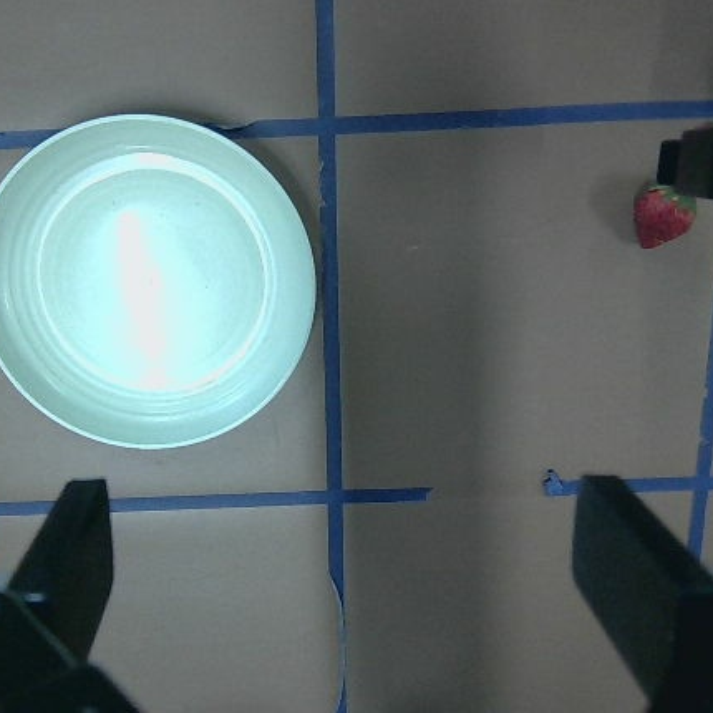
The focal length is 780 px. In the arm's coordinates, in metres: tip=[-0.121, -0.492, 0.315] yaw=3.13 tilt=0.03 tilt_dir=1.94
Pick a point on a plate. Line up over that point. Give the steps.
Plate: at (146, 279)
Spot straight below the gripper: (311, 261)
Offset right in the image ≈ -0.098 m
Offset up in the image ≈ -0.011 m
Image right, in the arm's axes = (cos(yaw), sin(yaw)) = (cos(3.13), sin(3.13)) = (-1.000, 0.012)
Image up, in the arm's axes = (-sin(yaw), cos(yaw)) = (-0.012, -1.000)
Move = offset right × image right + offset up × image up = -0.098 × (-1.000, 0.012) + (-0.011) × (-0.012, -1.000) = (0.098, 0.010) m
Target = tip + move = (-0.121, -0.492) + (0.098, 0.010) = (-0.023, -0.482) m
Distance to move = √(0.098² + 0.010²) = 0.099 m
Lined up already (within 0.02 m)? 0.099 ≥ 0.02, so no
